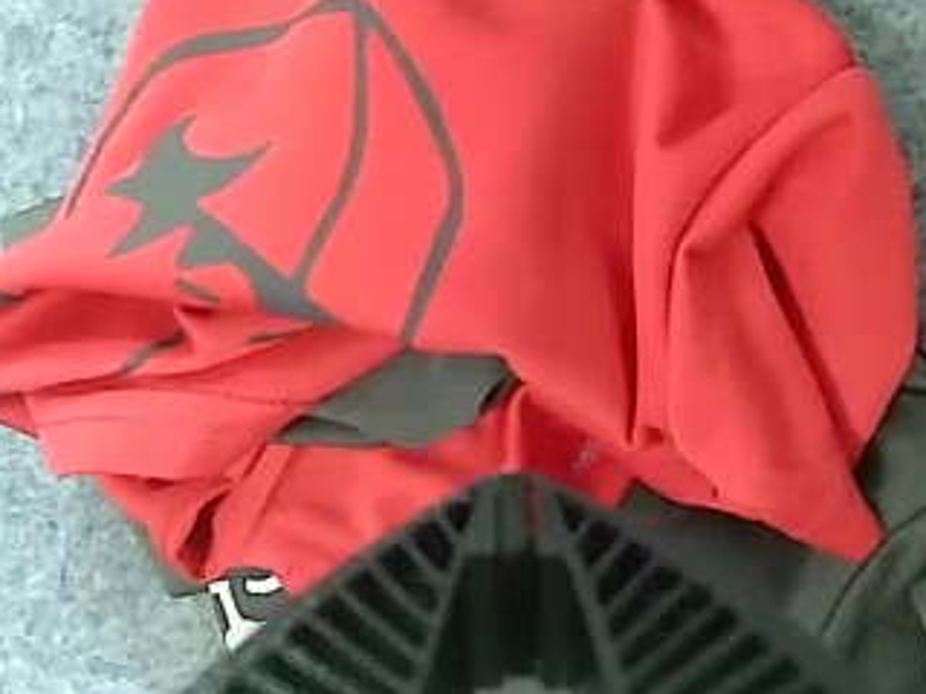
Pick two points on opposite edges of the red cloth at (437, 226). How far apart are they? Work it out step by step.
Physical span ≈ 17.2 cm
Edges: (3, 251), (910, 199)
Span in pixels = √((910 - 3)² + (251 - 199)²) = 908 px
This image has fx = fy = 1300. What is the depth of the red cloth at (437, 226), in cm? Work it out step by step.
Distance = focal length · physical span / span in pixels = 1300 · 17.2 / 908 = 24.6 cm
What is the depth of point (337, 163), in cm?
23.3
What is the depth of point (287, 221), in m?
0.228
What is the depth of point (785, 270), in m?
0.254
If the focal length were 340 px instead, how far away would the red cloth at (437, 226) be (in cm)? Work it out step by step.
Distance = focal length · physical span / span in pixels = 340 · 17.2 / 908 = 6.4 cm
